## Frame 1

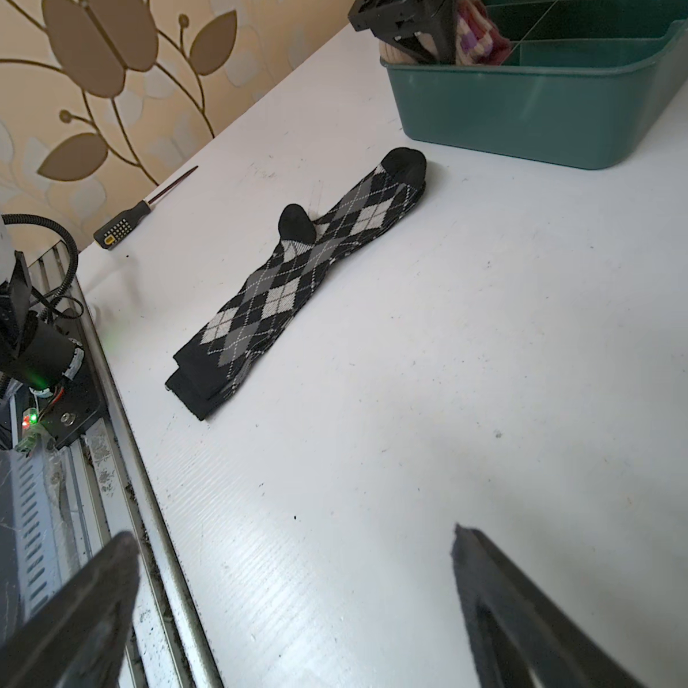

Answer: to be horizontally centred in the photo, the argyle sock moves right.
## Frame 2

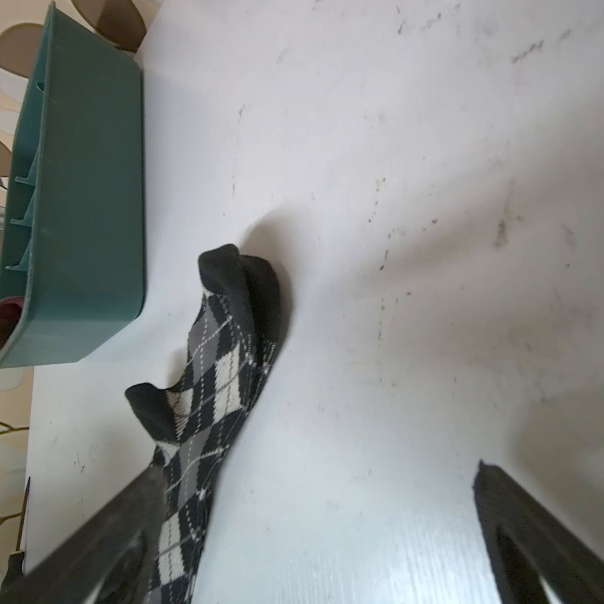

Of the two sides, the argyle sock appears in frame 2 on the left.
